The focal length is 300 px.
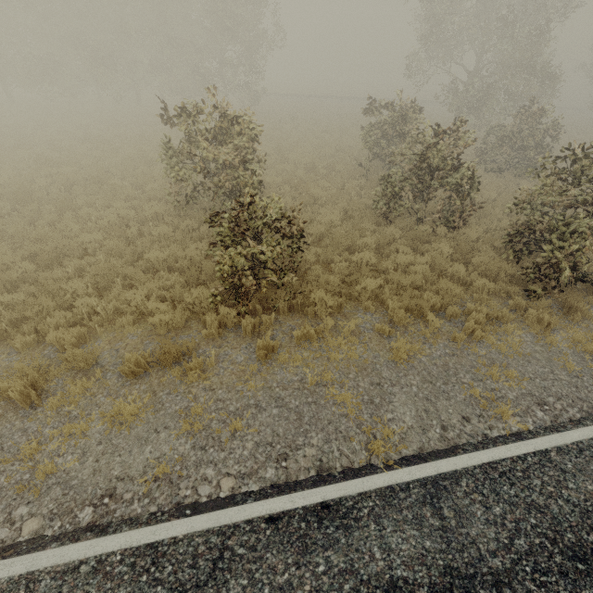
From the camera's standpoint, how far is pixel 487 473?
4.20 metres

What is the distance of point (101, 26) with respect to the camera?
23.0 m

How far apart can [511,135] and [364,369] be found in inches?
639

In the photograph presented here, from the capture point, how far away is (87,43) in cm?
2316

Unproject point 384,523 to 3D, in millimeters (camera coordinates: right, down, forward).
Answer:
(1096, 2806, 3672)

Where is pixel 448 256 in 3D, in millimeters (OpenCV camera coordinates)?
(4494, -1188, 8742)

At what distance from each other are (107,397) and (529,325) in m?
8.86

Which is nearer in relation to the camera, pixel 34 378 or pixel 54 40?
pixel 34 378

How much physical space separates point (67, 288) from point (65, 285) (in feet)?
0.88

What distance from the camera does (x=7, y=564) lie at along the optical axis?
3.25m

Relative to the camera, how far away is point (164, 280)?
7527mm

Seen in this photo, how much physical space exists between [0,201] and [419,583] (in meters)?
14.8

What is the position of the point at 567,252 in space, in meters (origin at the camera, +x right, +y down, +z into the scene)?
(6.23, -1.01, 6.82)

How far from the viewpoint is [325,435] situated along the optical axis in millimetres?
4688

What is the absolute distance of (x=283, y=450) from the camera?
4.47 m

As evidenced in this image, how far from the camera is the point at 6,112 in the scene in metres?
22.1

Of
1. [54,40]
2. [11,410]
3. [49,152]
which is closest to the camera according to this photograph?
[11,410]

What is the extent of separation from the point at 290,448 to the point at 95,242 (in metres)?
8.45

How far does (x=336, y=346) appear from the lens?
6.13m

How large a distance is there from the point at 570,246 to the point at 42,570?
10432mm

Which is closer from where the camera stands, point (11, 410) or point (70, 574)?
point (70, 574)

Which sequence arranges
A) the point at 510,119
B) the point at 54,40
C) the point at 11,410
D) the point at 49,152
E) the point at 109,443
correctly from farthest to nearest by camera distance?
the point at 510,119 > the point at 54,40 > the point at 49,152 > the point at 11,410 > the point at 109,443

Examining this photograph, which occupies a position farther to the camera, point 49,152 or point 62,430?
point 49,152
